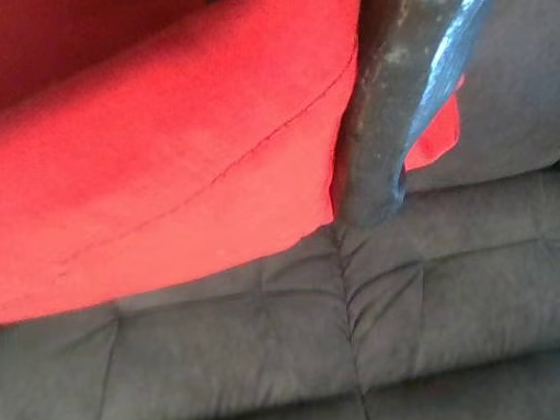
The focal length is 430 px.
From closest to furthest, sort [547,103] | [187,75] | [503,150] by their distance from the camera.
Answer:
[187,75] < [547,103] < [503,150]

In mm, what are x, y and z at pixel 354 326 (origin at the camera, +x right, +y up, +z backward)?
(128, -202, -748)

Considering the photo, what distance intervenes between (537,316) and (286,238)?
80.5cm

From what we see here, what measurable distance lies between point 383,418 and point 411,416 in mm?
46

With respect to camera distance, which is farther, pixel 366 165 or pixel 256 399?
pixel 256 399

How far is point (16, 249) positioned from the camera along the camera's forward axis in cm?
6.4

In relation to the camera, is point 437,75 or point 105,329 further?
point 105,329

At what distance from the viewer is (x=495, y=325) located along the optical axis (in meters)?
0.738

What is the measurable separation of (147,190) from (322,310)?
71.0 cm

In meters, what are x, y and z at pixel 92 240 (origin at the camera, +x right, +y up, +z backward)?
(-0.029, -0.005, -0.066)

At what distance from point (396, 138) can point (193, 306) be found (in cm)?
68.1

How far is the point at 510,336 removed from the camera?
738mm

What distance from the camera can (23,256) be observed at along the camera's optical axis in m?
0.065

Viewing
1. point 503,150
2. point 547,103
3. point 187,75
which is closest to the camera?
point 187,75

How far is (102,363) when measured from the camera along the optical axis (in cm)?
66.7

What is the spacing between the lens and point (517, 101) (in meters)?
0.598

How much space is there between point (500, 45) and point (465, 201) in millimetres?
328

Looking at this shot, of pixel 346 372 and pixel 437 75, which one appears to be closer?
pixel 437 75

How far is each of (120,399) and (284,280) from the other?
320 mm

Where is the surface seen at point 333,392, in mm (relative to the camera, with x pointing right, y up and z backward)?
(89, -306, -720)

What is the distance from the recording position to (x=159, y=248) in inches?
3.12

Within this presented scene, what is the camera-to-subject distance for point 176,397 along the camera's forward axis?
2.207 feet

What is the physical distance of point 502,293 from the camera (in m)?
0.743
